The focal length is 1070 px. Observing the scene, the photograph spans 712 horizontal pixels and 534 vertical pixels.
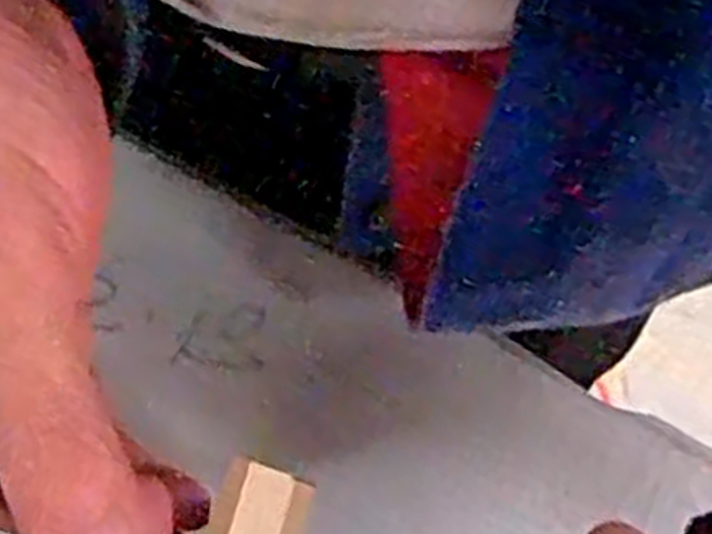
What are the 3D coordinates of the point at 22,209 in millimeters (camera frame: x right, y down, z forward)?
(-57, -10, 174)

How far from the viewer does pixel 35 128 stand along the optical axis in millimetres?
179

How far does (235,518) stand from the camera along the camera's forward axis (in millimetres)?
191

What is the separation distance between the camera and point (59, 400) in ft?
0.563

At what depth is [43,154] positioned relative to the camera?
0.585 ft

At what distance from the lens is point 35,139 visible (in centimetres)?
17.8

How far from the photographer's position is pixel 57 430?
17.1 cm

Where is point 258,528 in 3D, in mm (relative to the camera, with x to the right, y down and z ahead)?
(-18, 47, 191)

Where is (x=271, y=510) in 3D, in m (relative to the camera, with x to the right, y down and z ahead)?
(-0.016, 0.044, 0.193)

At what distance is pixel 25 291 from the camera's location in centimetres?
17.2

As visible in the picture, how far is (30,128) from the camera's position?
178 millimetres

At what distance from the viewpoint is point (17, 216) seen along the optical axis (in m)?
0.173
